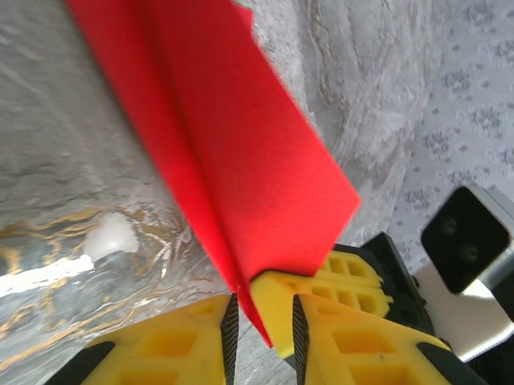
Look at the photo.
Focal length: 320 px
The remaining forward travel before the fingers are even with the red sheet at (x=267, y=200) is 1.4 inches.
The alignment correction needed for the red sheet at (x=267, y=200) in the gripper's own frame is 0.0 inches right and 0.7 inches up.
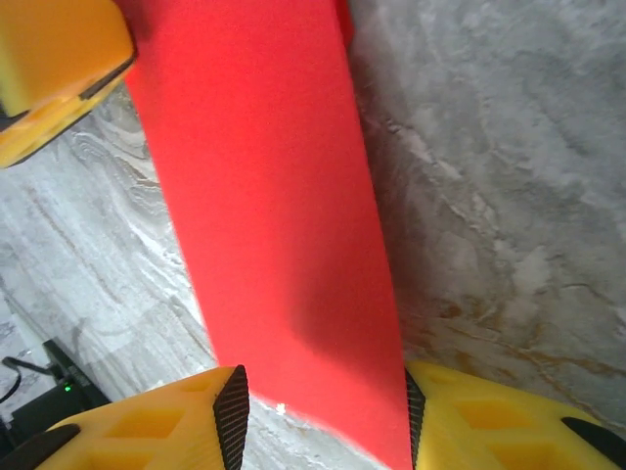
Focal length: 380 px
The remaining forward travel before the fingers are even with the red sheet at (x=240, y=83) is 1.2 inches.
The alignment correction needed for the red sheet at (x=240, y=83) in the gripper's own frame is 0.8 inches left and 2.6 inches up.
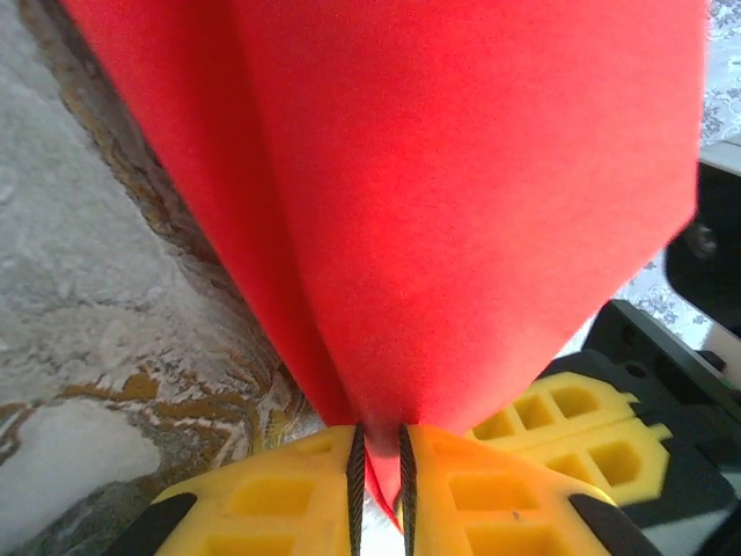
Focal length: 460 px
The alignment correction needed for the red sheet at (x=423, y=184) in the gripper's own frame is 0.2 inches right and 2.1 inches up.
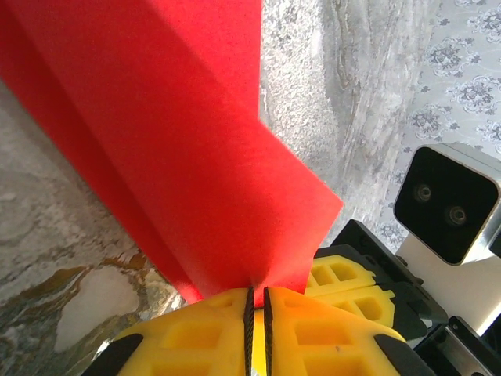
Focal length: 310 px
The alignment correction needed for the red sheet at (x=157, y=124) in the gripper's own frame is 0.8 inches left and 2.2 inches up.
